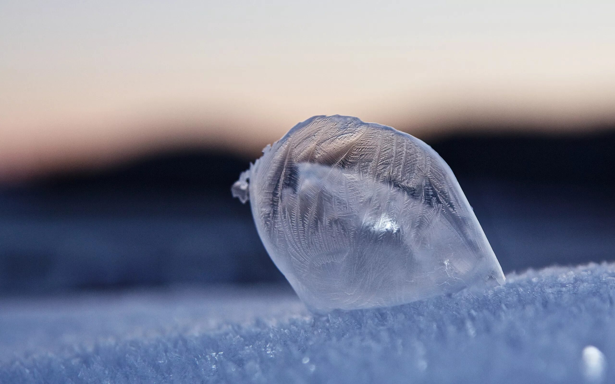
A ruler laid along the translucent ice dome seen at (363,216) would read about 5.0 cm.
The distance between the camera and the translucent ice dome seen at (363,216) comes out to 13.0 cm.
